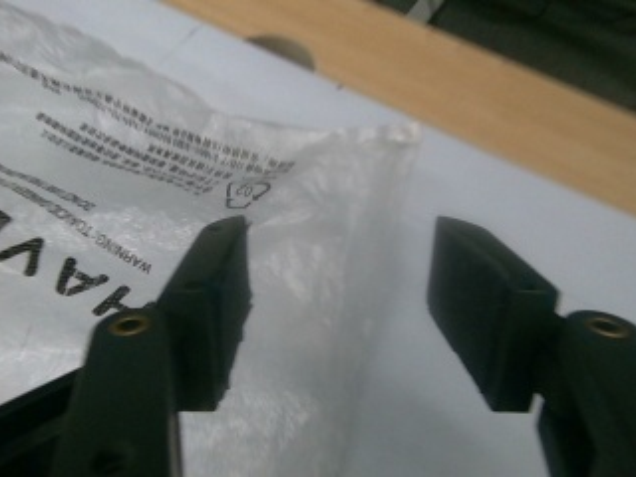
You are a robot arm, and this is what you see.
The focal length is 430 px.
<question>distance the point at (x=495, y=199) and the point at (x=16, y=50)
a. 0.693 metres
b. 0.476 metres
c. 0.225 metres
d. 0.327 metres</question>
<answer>c. 0.225 metres</answer>
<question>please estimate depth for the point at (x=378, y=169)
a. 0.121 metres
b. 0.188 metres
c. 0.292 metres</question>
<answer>b. 0.188 metres</answer>
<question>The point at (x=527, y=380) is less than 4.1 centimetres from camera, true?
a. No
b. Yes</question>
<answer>a. No</answer>
